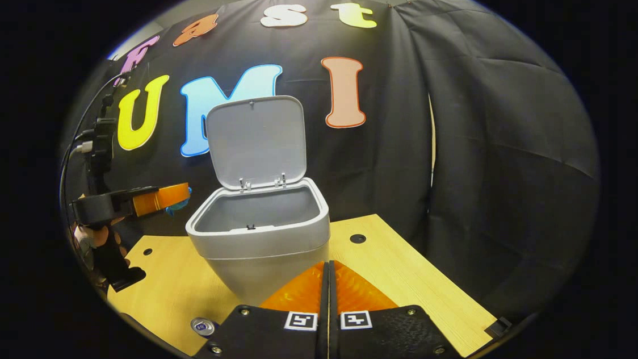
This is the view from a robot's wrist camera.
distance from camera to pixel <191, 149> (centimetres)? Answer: 46.6 cm
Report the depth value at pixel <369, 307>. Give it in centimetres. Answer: 7.1 cm
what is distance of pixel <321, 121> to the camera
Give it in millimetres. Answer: 544 mm
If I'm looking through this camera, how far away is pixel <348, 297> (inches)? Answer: 3.2 in
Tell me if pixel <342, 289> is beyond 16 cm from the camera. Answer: No
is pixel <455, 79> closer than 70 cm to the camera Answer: Yes
